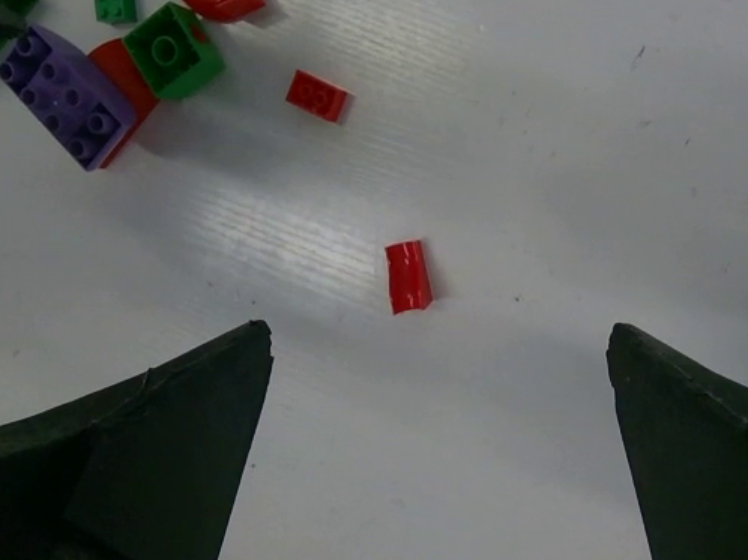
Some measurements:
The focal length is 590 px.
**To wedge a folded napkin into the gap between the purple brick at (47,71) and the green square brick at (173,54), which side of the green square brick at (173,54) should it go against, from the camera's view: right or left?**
left

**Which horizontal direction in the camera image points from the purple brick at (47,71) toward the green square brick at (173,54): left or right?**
right

